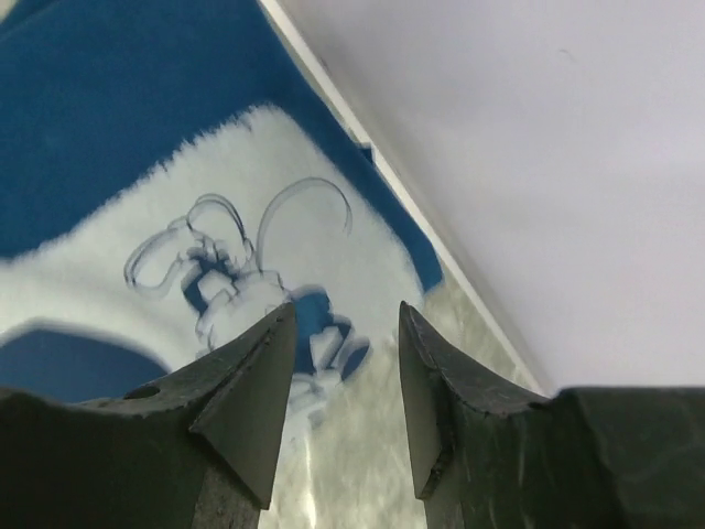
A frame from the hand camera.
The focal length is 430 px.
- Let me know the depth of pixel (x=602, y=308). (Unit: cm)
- 23.4 cm
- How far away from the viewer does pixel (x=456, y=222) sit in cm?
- 26.8 cm
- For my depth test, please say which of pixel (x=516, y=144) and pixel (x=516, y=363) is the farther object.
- Pixel (x=516, y=363)
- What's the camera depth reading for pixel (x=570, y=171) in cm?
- 18.4 cm
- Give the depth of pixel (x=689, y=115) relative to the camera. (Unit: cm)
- 13.7 cm
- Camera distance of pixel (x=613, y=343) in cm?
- 25.0 cm
